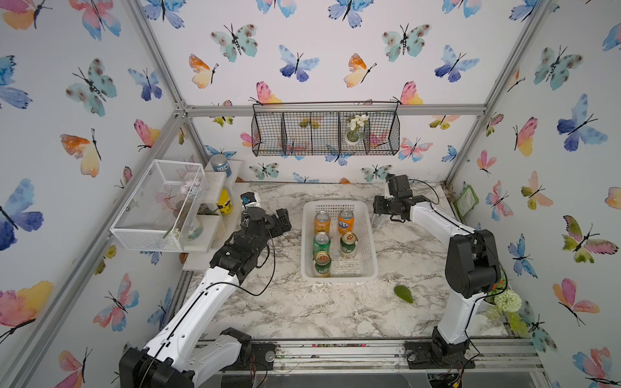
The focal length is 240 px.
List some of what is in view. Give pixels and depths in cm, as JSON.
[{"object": "green leaf", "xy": [402, 290], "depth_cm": 87.8}, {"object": "white flowers in vase", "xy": [352, 136], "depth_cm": 97.4}]
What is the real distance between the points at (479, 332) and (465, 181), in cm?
65.6
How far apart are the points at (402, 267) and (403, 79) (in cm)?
70.6
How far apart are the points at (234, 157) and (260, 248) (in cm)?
69.7
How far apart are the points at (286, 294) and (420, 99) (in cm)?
89.8
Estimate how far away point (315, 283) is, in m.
0.90
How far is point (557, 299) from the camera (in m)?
0.69
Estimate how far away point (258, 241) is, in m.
0.61
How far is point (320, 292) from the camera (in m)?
0.89
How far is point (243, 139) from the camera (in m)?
1.08
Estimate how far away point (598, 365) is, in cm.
58.2
